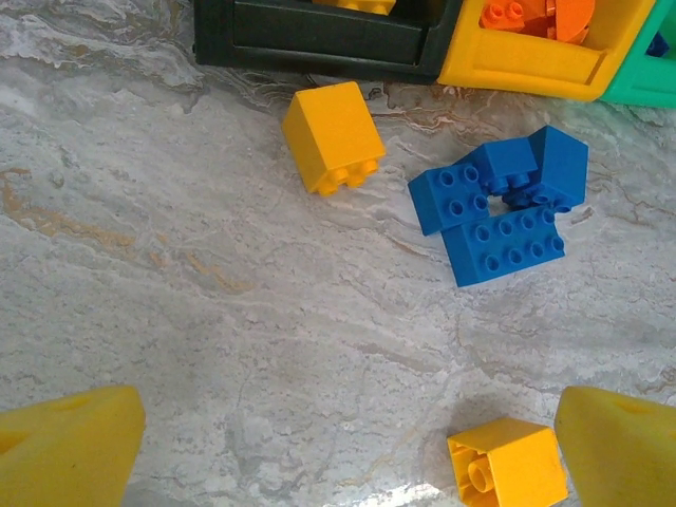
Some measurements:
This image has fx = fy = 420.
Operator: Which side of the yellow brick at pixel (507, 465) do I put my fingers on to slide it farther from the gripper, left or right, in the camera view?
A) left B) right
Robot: A) left
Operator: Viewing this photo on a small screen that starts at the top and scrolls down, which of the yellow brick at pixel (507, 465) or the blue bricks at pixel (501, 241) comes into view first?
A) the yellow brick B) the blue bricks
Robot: B) the blue bricks
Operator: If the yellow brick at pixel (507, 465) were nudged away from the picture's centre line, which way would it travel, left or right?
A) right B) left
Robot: A) right
